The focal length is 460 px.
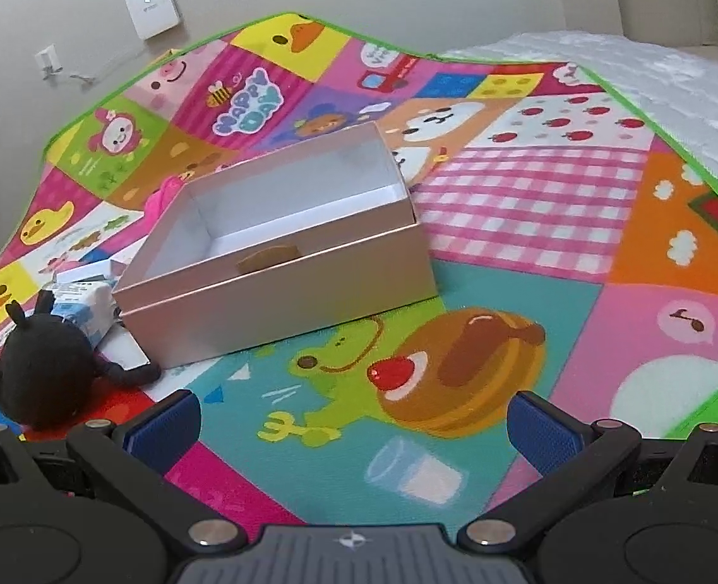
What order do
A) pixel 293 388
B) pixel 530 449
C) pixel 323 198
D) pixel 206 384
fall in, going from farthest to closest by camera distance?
1. pixel 323 198
2. pixel 206 384
3. pixel 293 388
4. pixel 530 449

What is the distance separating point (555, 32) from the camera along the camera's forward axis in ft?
3.584

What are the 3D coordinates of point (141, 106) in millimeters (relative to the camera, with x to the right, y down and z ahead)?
(-424, -359, 794)

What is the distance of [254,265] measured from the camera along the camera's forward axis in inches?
10.50

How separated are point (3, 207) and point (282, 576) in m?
1.901

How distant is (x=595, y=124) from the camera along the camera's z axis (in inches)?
16.81

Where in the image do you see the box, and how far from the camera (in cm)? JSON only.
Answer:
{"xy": [281, 285], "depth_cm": 27.3}

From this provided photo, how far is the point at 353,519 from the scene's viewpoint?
177 millimetres

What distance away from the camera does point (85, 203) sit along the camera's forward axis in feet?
2.478

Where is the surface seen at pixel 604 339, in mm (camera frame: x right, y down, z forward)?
(121, 24, 209)

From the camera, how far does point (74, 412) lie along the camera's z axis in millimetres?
281

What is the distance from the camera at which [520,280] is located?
27.1cm

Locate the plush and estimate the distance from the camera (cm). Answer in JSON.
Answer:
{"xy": [42, 361], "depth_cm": 25.6}

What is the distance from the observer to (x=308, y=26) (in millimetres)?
821

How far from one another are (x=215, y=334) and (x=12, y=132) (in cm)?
156.0

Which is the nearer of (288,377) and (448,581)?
(448,581)

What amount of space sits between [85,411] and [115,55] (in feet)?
4.291

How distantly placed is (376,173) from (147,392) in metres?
0.284

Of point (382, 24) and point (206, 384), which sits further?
point (382, 24)
